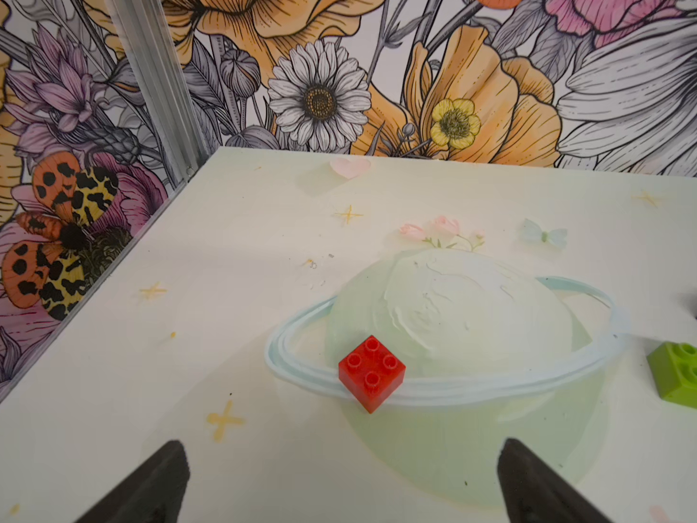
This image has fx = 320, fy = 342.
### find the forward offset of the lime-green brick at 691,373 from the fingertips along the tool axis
8.7 cm.

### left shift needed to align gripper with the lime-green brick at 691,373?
Nope.

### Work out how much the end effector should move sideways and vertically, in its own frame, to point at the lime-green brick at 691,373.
Right: 21.0 cm, then down: 4.9 cm.

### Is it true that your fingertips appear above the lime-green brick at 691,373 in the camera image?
Nope.

